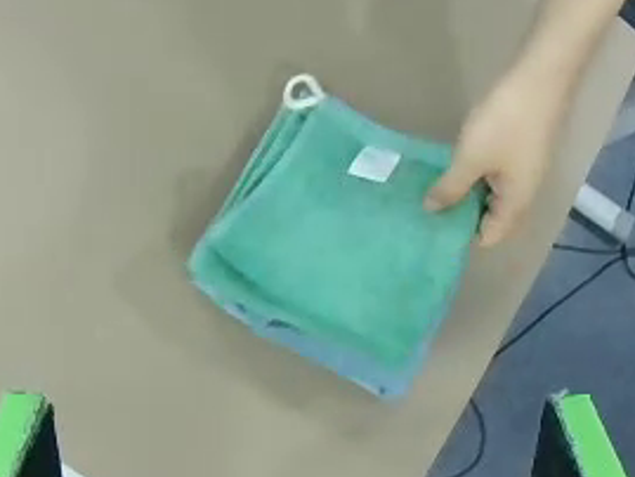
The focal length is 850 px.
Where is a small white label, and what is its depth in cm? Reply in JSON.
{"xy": [376, 161], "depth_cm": 63.0}
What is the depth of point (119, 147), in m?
0.646
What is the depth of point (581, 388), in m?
1.623
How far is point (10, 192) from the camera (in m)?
0.621
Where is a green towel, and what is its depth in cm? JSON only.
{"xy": [324, 253], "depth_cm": 60.1}
